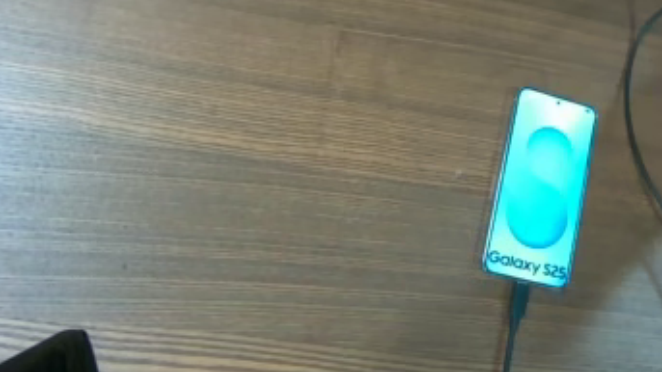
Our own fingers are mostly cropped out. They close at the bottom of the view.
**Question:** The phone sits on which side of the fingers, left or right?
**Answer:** Right.

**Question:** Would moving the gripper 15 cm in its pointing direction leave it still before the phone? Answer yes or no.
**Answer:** Yes.

